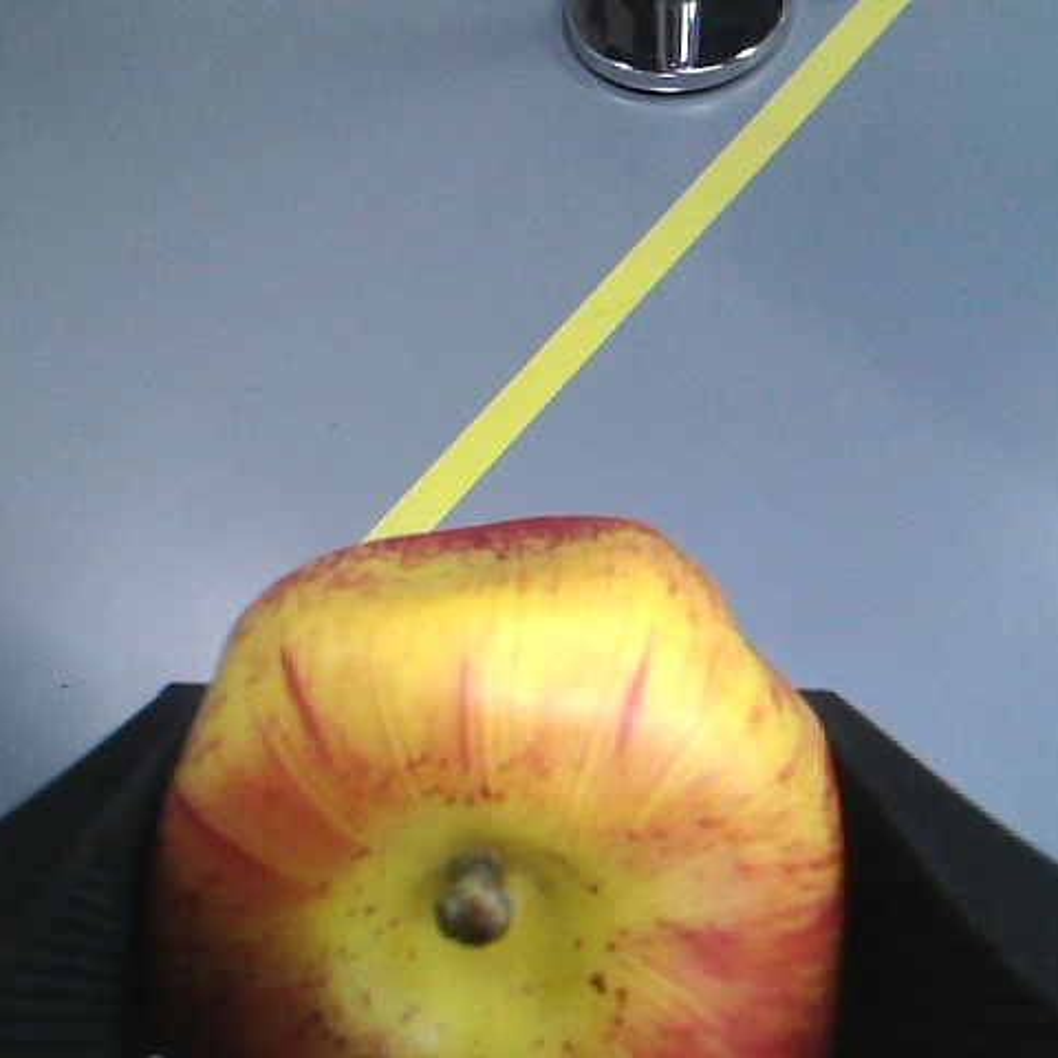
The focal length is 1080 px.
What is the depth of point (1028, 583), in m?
1.130
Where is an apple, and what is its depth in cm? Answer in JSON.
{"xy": [501, 805], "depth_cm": 9.0}
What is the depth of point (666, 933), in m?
0.090
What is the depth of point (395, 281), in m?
1.397
